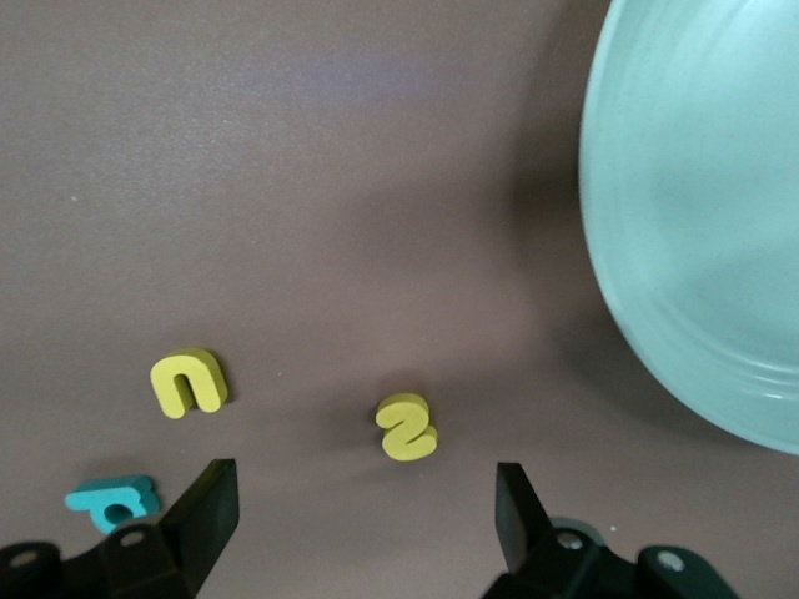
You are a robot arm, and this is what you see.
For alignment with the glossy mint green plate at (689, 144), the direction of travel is right.
